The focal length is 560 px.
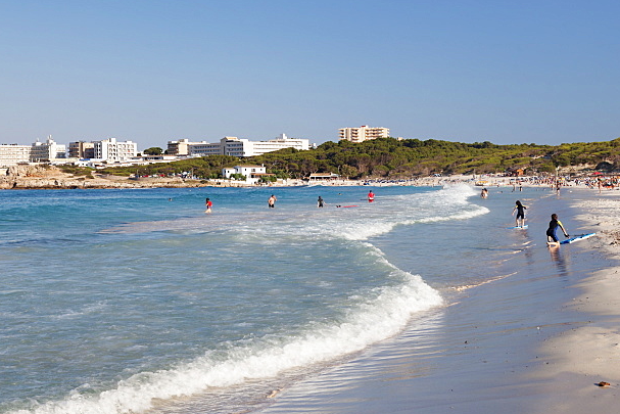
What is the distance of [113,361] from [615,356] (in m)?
5.65

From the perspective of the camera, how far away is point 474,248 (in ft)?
56.8

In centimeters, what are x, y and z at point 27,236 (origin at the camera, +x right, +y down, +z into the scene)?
(-1179, 132, 2499)

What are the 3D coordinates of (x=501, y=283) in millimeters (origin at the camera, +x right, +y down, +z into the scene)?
(3899, 1569, 11063)

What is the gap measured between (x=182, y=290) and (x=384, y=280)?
410 cm

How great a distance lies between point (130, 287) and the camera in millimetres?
11747

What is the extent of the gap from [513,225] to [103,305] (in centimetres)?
2006

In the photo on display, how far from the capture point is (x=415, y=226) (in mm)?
26108

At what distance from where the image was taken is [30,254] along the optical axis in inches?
722

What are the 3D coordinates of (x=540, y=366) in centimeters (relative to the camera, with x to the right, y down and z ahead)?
(234, 162, 540)

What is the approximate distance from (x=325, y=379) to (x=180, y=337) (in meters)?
2.55

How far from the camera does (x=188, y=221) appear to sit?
1293 inches

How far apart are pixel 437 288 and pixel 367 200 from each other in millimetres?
45836

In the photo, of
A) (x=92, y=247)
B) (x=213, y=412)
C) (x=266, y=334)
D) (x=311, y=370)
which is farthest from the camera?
(x=92, y=247)

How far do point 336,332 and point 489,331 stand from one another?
2167mm

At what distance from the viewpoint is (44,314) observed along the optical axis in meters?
9.46

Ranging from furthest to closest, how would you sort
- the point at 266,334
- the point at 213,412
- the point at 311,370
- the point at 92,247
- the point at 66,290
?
the point at 92,247, the point at 66,290, the point at 266,334, the point at 311,370, the point at 213,412

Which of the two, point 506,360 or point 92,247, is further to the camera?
point 92,247

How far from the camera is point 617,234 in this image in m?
17.3

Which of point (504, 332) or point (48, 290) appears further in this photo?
point (48, 290)

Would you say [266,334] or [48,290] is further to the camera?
[48,290]

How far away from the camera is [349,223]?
2813cm

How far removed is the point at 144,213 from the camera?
4202 centimetres
